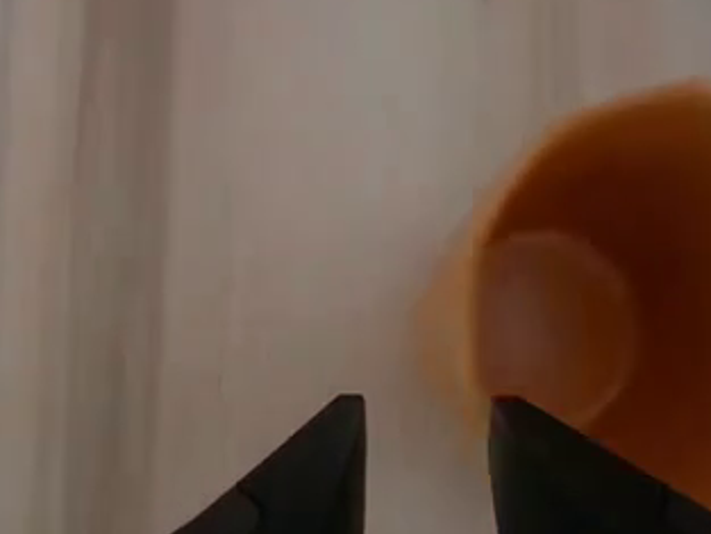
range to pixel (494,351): 22.2 centimetres
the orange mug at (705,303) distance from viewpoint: 19.0 centimetres
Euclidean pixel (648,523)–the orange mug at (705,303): 14.2 centimetres
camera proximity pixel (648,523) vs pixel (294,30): pixel (648,523)
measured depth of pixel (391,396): 21.9 centimetres
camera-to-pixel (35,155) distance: 21.9 centimetres
